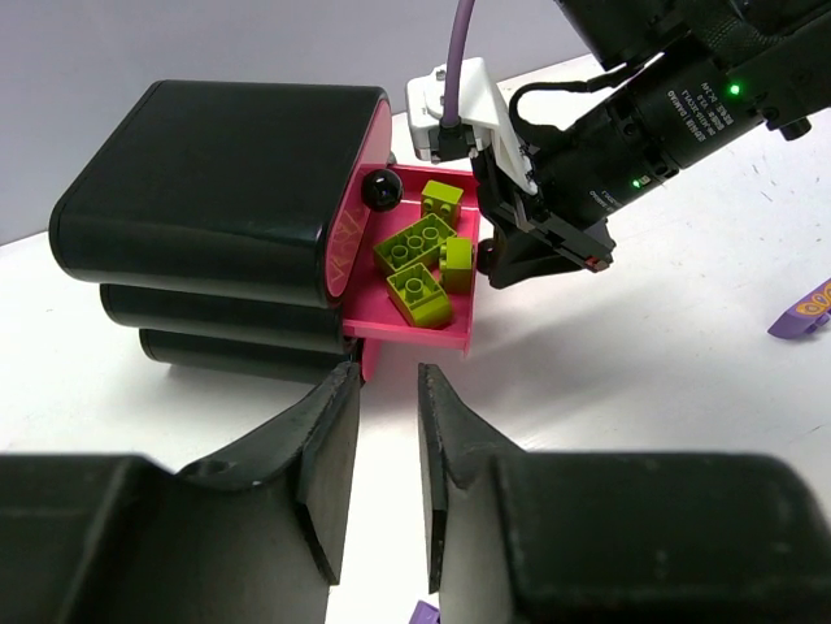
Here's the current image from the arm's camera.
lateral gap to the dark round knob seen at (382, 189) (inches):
left: 0.5
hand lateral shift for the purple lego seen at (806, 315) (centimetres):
right: 33.5
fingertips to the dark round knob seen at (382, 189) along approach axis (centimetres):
21.1
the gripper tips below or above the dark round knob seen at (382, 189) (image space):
below
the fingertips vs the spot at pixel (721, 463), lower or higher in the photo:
higher
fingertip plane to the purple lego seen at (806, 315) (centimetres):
18.5
